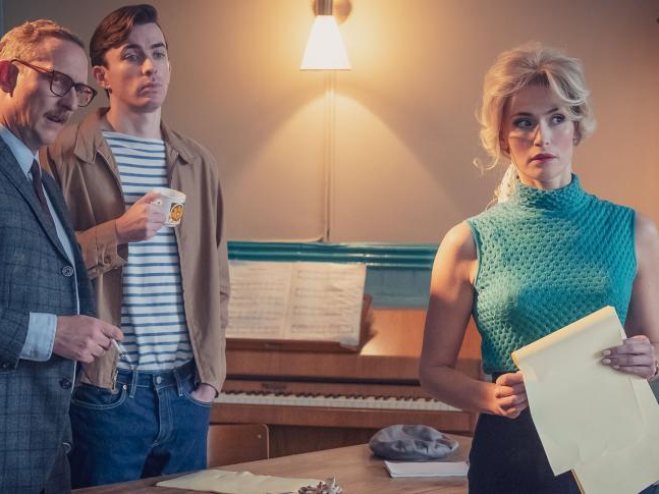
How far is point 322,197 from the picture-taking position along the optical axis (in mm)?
4353

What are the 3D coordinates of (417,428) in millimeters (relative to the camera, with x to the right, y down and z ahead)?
(209, 432, 2430)

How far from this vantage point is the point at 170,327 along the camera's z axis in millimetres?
2366

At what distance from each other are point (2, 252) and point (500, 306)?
82 centimetres

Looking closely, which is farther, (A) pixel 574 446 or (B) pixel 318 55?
(B) pixel 318 55

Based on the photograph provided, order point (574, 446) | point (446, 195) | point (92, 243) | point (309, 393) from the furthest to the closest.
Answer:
1. point (446, 195)
2. point (309, 393)
3. point (92, 243)
4. point (574, 446)

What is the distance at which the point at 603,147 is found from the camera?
4.20 meters

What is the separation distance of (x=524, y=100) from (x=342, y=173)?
269 cm

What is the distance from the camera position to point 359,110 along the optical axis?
170 inches

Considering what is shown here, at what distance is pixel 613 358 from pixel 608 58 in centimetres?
297

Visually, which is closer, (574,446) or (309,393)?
(574,446)

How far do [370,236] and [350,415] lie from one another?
105 centimetres

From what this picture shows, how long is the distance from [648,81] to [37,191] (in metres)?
3.01

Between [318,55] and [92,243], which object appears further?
[318,55]

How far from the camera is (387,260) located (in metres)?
4.30

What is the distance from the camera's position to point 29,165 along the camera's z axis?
1829mm

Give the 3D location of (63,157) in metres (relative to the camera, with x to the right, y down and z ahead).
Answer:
(-0.62, -0.21, 2.39)

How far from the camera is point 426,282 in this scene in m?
4.30

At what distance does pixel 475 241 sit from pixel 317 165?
268cm

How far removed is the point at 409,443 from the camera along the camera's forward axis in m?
2.34

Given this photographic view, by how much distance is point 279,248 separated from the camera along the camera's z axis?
4356 millimetres

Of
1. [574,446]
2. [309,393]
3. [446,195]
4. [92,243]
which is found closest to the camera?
[574,446]

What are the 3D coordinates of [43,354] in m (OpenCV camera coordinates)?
(-0.48, 0.18, 1.71)
